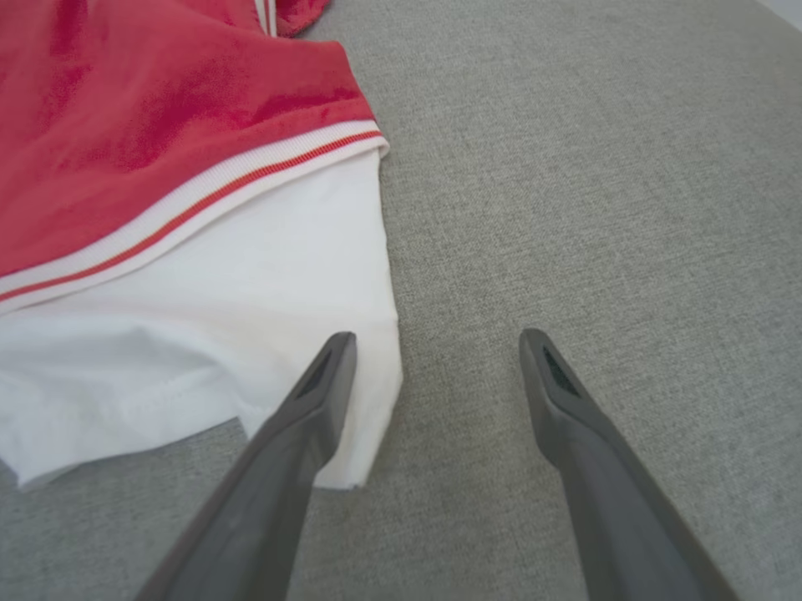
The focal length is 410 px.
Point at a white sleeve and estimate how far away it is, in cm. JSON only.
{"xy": [193, 309], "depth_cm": 12.4}
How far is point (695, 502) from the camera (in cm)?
10.6
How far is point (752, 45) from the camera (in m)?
0.196
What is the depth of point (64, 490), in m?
0.111
